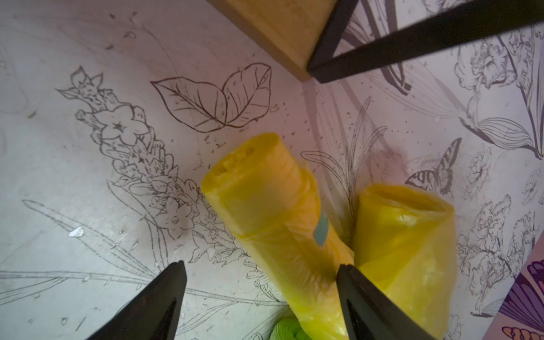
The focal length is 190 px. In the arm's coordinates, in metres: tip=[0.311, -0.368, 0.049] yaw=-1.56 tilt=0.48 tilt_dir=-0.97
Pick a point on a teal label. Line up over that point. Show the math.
Teal label: at (321, 232)
Spot straight below the gripper: (263, 274)
Offset right in the image ~ 0.026 m
Offset up in the image ~ 0.021 m
Image right, in the arm's axes = (cos(yaw), sin(yaw)) = (cos(-1.56), sin(-1.56)) = (0.011, -1.000)
Image up, in the arm's axes = (-sin(yaw), cos(yaw)) = (1.000, 0.011)
Move = offset right * image right + offset up * image up = 0.026 * (0.011, -1.000) + 0.021 * (1.000, 0.011) = (0.021, -0.026) m
Goal = tip + move = (0.311, -0.368) + (0.021, -0.026) = (0.332, -0.394) m
Length of the move = sqrt(0.021**2 + (-0.026)**2) = 0.033 m
Already lined up (within 0.02 m)? 0.033 >= 0.02, so no
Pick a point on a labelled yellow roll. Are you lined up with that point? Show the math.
Labelled yellow roll: at (273, 212)
Spot straight below the gripper: (263, 274)
Offset right in the image ~ 0.001 m
Offset up in the image ~ 0.035 m
Image right, in the arm's axes = (cos(yaw), sin(yaw)) = (cos(-1.56), sin(-1.56)) = (0.011, -1.000)
Image up, in the arm's axes = (-sin(yaw), cos(yaw)) = (1.000, 0.011)
Move = offset right * image right + offset up * image up = 0.001 * (0.011, -1.000) + 0.035 * (1.000, 0.011) = (0.035, -0.001) m
Goal = tip + move = (0.311, -0.368) + (0.035, -0.001) = (0.346, -0.369) m
Length of the move = sqrt(0.035**2 + (-0.001)**2) = 0.035 m
Lined up (within 0.02 m)? 0.035 >= 0.02, so no
